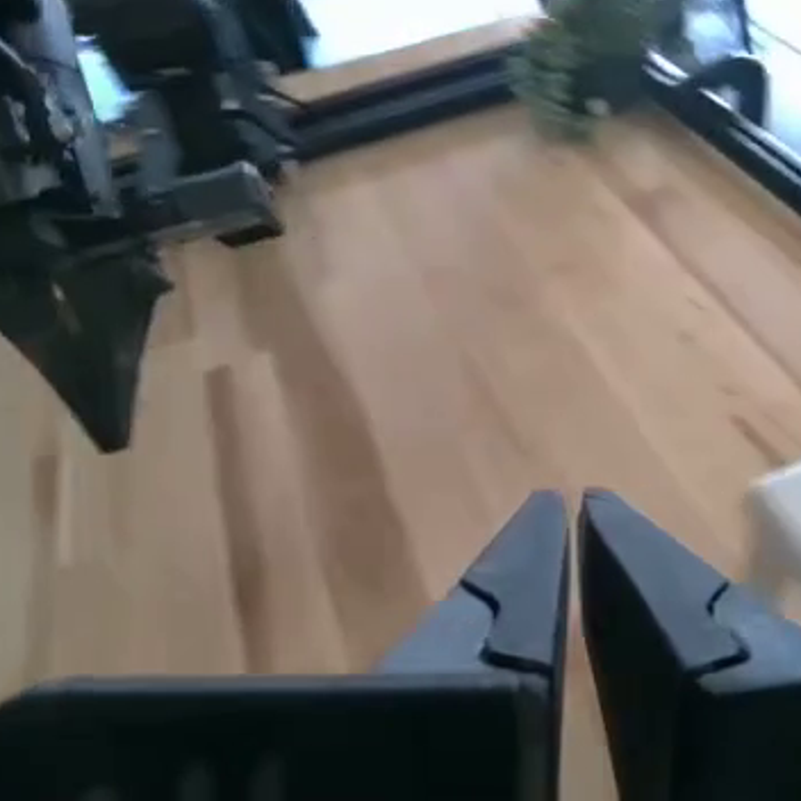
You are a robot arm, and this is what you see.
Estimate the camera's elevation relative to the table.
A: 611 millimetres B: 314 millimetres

B: 314 millimetres

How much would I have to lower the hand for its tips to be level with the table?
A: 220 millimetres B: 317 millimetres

A: 220 millimetres

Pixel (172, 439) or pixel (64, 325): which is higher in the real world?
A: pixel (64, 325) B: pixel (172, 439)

A: pixel (64, 325)

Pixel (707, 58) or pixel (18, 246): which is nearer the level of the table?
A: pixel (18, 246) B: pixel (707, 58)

B: pixel (707, 58)

